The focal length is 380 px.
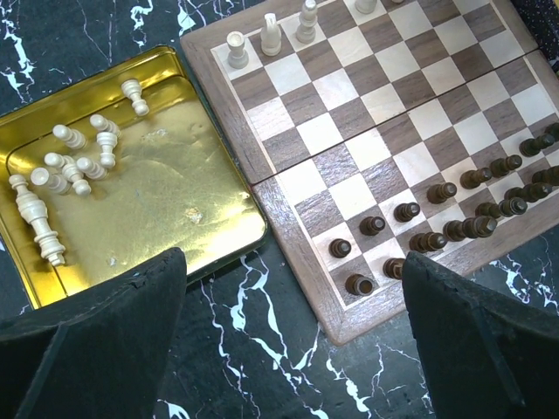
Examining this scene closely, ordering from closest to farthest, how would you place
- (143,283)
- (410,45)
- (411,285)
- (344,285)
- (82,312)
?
(82,312) → (143,283) → (411,285) → (344,285) → (410,45)

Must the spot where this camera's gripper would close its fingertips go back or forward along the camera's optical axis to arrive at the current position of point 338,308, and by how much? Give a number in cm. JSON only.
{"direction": "forward", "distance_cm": 14.2}

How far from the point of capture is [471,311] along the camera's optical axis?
8.7cm

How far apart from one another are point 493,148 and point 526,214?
6.2 centimetres

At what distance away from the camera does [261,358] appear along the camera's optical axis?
31.0 cm

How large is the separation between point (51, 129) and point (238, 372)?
25.0 cm

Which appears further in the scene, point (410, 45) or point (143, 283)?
point (410, 45)

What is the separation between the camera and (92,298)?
0.09 metres

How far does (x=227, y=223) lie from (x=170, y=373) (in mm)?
129

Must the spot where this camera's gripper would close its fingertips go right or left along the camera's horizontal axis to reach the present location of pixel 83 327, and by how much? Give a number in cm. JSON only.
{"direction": "left", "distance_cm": 4.6}

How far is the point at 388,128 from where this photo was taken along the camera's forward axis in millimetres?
313

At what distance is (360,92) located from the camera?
318mm

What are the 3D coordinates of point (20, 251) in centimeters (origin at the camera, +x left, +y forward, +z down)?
(19.0, 28.5, 3.1)

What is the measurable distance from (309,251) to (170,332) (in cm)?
17.6

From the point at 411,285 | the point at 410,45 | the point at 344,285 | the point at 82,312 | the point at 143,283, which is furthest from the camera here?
the point at 410,45

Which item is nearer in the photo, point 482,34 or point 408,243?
point 408,243

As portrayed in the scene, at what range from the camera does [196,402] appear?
304 mm

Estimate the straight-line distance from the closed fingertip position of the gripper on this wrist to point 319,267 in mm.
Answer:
151

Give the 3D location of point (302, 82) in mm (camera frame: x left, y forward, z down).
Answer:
(-20, 318, -107)

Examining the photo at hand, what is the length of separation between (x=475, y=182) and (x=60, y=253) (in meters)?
0.34

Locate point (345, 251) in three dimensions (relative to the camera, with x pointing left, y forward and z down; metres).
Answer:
(-0.049, 0.275, 0.031)

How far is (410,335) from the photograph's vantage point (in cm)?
31.4

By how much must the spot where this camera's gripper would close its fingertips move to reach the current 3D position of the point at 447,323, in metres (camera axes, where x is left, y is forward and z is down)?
(-0.041, -0.048, 0.012)

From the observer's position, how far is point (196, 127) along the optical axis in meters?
0.33

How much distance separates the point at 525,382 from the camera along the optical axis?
66 millimetres

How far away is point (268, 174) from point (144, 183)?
107mm

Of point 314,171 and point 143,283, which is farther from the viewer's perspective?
point 314,171
